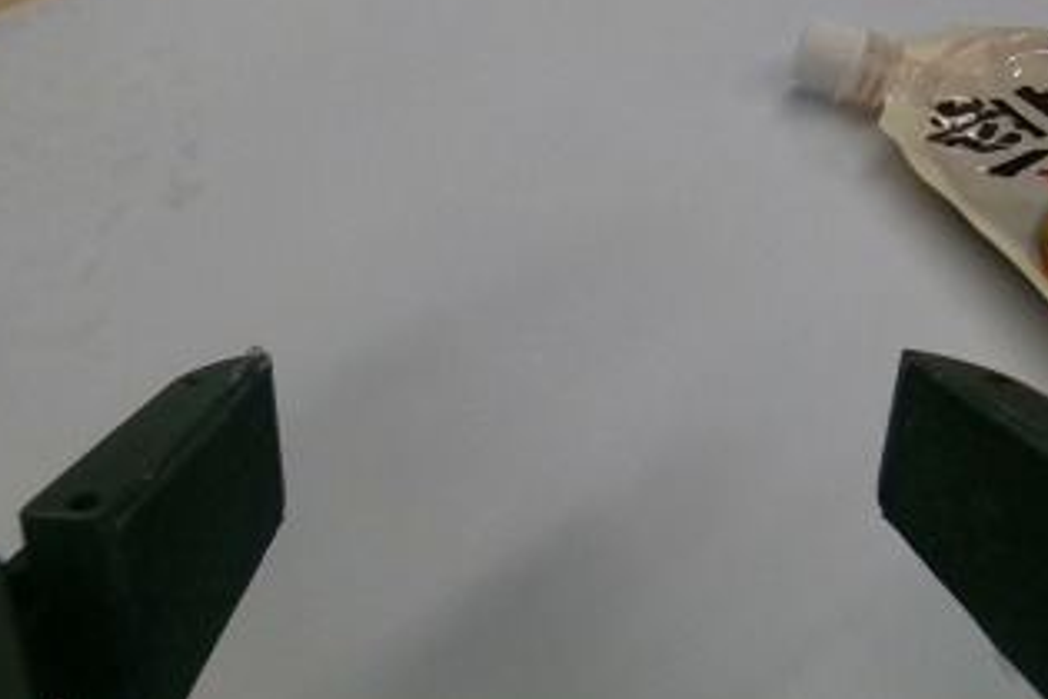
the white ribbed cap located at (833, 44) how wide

Approximately 0.7 inches

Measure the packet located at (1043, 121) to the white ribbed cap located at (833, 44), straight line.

Approximately 2.3 inches

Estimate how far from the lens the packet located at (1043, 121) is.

Approximately 7.5 inches

